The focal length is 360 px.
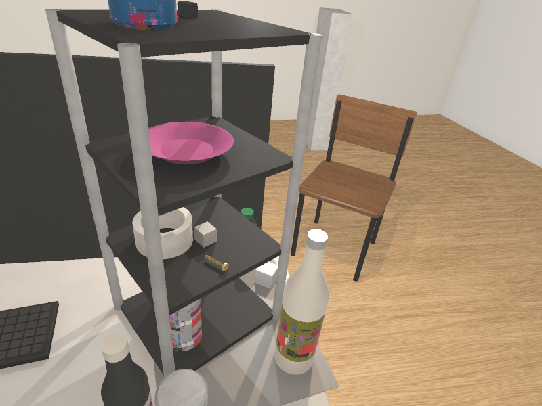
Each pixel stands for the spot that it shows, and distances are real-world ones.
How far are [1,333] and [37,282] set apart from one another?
0.143m

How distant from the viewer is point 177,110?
1.034 m

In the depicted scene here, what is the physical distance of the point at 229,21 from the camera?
502 mm

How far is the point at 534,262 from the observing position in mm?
2241

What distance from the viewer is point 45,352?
2.139 feet

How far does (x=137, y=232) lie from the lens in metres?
0.599

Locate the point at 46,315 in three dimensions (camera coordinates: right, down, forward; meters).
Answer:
(-0.444, 0.223, 0.712)

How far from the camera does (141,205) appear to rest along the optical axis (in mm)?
410

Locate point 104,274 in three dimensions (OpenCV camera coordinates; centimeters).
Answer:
(-38.6, 16.6, 83.8)

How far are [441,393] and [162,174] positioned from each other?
1532mm

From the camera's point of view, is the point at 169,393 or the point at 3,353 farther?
the point at 3,353

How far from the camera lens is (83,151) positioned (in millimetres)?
555

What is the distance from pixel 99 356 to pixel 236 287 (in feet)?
0.981

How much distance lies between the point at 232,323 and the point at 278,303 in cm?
10.2

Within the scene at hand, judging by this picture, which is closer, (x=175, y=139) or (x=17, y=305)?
(x=175, y=139)

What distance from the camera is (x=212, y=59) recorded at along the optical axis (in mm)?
639

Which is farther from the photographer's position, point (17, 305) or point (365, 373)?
point (365, 373)

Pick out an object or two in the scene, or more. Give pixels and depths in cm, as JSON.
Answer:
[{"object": "bottle", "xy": [122, 375], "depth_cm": 45.4}, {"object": "block", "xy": [205, 234], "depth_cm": 63.9}, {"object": "plate", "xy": [188, 142], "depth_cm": 58.0}, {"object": "bolt", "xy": [223, 266], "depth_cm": 59.9}]
